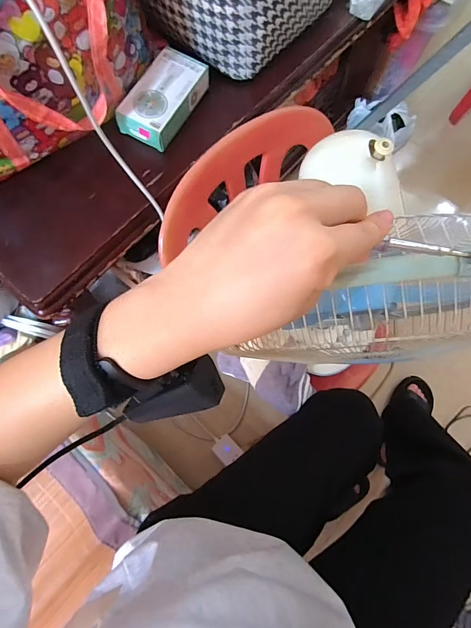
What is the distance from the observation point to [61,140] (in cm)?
61.5

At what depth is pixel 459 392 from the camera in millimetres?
979

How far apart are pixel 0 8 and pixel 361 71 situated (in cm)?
94.0

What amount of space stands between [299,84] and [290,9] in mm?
136

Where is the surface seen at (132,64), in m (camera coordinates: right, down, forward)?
(-0.184, -0.447, 0.635)

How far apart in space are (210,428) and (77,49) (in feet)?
2.655

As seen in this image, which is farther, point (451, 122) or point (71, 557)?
point (451, 122)

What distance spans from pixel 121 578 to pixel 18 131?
0.616 m

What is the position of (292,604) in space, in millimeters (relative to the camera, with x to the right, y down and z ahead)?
(57, 288, 353)

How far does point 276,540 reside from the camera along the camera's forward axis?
1.423ft

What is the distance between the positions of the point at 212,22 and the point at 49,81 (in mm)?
309

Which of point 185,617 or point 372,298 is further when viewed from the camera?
point 372,298

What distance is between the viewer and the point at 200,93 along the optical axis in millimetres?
691

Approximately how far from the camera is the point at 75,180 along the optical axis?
62.3 cm

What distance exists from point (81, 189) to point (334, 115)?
87.4cm

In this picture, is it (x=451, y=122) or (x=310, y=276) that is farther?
(x=451, y=122)

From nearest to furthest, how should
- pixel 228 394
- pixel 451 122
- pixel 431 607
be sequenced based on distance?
pixel 431 607 < pixel 228 394 < pixel 451 122

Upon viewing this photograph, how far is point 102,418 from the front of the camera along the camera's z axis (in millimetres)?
739

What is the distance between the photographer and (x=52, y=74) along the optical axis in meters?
0.511

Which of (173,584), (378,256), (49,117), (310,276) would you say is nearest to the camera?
(310,276)

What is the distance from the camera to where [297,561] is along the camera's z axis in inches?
16.52

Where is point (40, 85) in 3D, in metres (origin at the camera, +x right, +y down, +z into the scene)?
(-0.281, -0.329, 0.511)

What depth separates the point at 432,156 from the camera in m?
1.292
